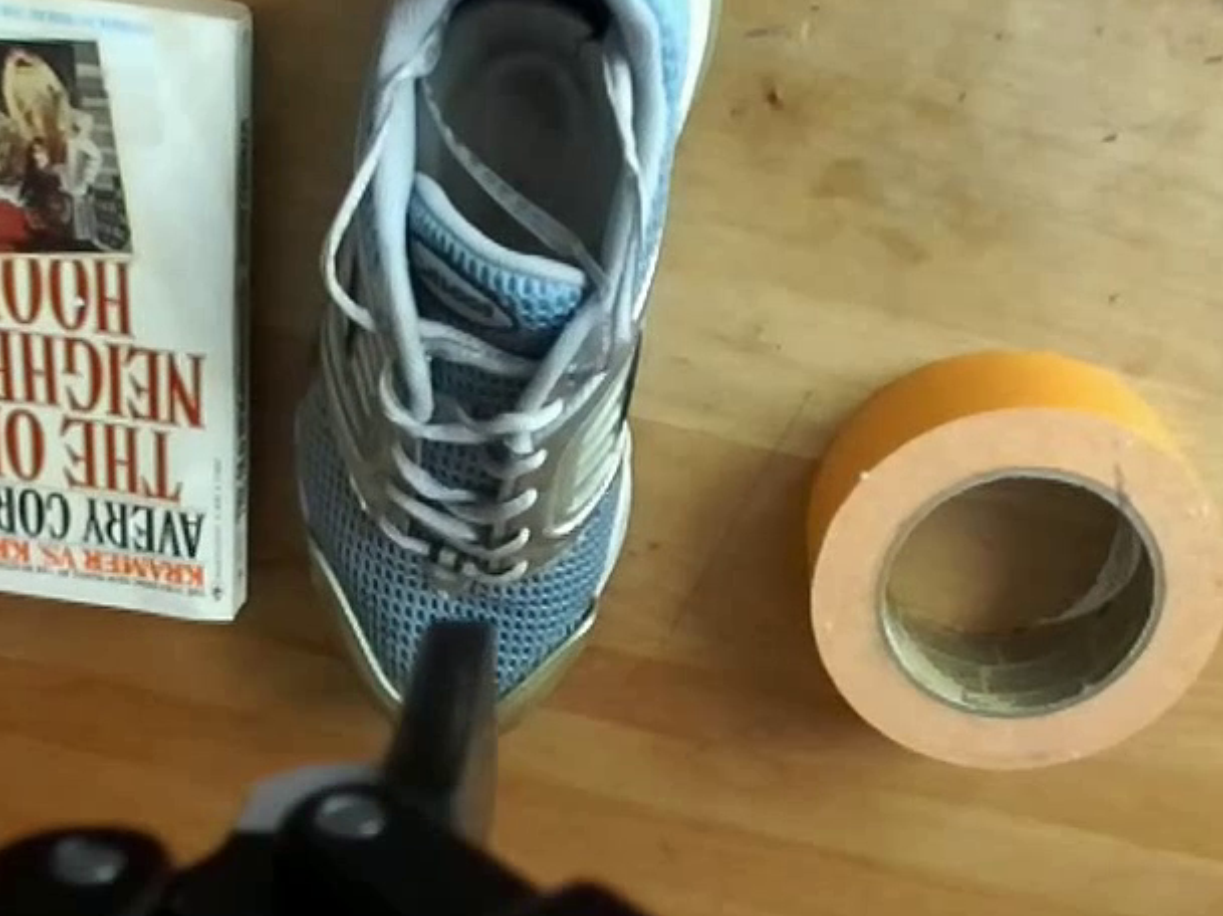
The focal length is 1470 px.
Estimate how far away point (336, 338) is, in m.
0.376
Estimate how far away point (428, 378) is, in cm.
35.1
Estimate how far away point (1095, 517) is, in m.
0.456
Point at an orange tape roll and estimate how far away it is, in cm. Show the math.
Position in the image: (1027, 696)
Edges: (809, 599), (1217, 517)
Apparent span = sqrt((1217 - 809)^2 + (599 - 517)^2) = 416 px
Physical span: about 11.4 cm
Distance = focal length * physical span / apparent span = 1470 * 11.4 / 416 = 40.3 cm
